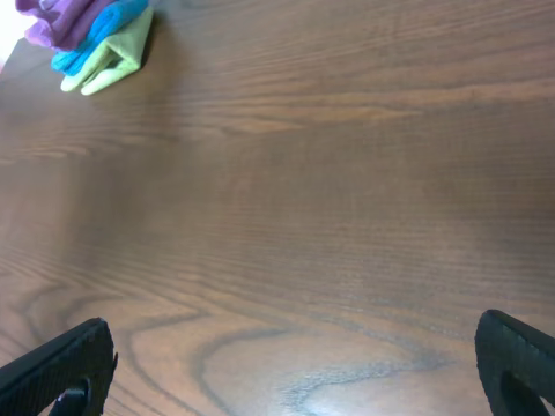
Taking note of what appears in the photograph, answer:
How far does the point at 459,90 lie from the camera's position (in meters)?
0.283

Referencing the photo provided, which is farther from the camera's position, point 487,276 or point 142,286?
point 142,286

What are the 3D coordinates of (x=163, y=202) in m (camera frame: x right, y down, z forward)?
(-0.124, -0.006, 0.411)

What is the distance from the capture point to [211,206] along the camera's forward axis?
37.4 centimetres

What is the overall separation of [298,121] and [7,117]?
0.693 m

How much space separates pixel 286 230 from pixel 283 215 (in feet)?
0.047

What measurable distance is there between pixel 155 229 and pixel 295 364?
0.213 meters

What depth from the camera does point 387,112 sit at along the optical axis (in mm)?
309

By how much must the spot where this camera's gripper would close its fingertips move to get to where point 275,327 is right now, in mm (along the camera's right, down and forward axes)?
(-3, 58, 196)

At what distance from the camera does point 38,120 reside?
2.182 feet

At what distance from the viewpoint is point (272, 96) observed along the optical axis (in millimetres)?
385

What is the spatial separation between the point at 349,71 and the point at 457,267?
0.203 metres

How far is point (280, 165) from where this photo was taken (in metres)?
0.347

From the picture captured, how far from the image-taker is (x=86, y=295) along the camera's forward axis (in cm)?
42.3

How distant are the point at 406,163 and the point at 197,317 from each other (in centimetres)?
21.9

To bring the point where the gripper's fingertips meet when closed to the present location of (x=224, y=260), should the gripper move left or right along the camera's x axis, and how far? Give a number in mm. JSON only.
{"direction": "left", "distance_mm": 49}

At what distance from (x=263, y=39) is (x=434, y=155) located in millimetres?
253

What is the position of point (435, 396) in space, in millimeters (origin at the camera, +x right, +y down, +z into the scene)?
(95, 113, 221)

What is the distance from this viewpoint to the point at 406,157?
0.286 metres

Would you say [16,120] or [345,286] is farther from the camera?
[16,120]

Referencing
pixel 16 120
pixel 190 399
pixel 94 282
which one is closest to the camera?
pixel 190 399

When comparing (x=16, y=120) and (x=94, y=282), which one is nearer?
(x=94, y=282)

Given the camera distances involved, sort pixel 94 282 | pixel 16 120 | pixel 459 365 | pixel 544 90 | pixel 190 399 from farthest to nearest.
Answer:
1. pixel 16 120
2. pixel 94 282
3. pixel 190 399
4. pixel 544 90
5. pixel 459 365

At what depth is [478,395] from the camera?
0.693ft

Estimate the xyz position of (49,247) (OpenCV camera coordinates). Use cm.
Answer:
(-30.0, 5.2, 49.7)

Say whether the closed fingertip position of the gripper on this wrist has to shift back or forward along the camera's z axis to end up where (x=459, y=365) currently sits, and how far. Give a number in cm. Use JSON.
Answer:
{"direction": "forward", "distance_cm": 12.6}

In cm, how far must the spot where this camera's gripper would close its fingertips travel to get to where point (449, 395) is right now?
17.6
